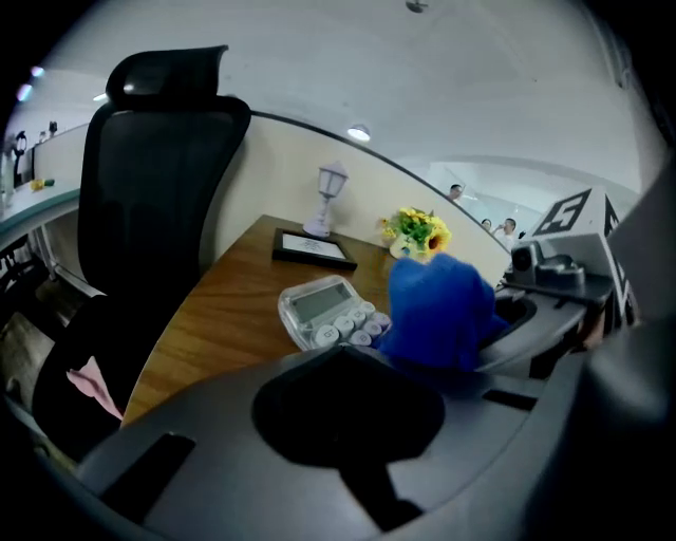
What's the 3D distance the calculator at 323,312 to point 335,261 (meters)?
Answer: Approximately 0.149m.
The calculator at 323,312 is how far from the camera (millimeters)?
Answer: Approximately 150mm.
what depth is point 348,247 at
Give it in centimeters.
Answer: Approximately 42.0cm.
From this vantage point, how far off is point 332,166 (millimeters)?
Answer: Approximately 337mm.
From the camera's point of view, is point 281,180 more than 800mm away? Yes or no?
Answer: No.
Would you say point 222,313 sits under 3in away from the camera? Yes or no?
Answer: No.
